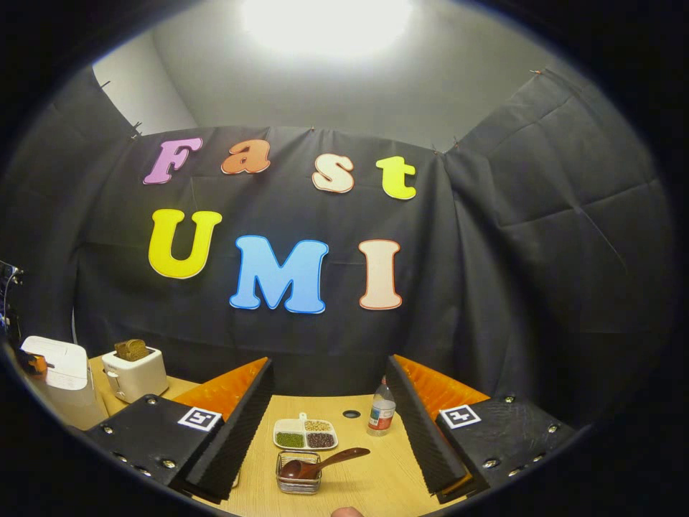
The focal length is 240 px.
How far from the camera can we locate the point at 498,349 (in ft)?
1.972

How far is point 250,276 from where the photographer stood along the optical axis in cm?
85.0

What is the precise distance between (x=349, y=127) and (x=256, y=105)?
4.086 ft

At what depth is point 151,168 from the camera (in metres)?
0.830

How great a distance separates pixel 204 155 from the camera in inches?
36.58

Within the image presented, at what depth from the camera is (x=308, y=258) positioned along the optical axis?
0.919 m

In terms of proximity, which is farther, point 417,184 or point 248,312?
point 417,184

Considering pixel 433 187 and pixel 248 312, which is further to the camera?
pixel 433 187

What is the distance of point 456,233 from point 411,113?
2092mm

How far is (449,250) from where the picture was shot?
0.934m

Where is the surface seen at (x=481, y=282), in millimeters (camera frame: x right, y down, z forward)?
(523, 100, 763)

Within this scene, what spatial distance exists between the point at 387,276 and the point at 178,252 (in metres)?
0.896

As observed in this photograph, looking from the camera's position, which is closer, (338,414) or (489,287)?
(338,414)

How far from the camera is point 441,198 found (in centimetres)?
103.5

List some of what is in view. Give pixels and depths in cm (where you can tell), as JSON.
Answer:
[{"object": "wooden spoon", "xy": [327, 459]}, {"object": "bottle", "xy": [380, 415], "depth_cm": 43.2}, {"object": "rice cooker", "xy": [60, 374]}, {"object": "wire chopstick holder", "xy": [298, 484]}]

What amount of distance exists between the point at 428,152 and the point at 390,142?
0.240m

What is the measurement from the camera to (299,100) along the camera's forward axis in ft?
6.815

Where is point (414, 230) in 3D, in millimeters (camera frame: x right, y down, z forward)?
(324, -148, 1028)
